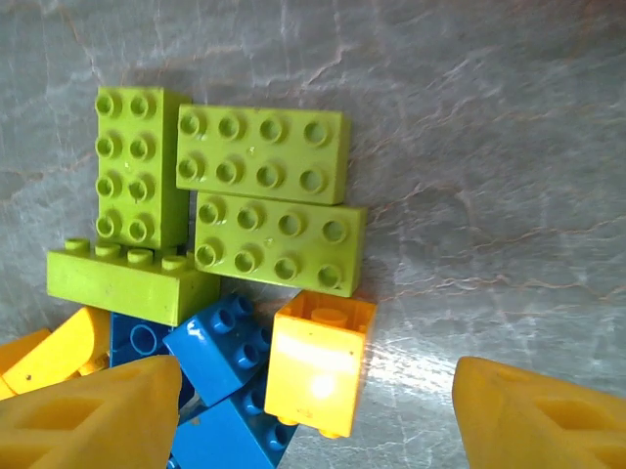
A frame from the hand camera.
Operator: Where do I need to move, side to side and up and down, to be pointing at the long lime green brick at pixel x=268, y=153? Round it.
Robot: 2 cm left / 4 cm up.
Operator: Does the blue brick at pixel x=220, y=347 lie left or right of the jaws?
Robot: Left.
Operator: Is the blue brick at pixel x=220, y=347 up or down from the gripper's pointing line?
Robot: Down.
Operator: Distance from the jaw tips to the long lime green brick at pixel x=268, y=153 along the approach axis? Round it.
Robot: 7 cm.
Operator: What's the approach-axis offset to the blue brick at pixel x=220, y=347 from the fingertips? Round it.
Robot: 4 cm.
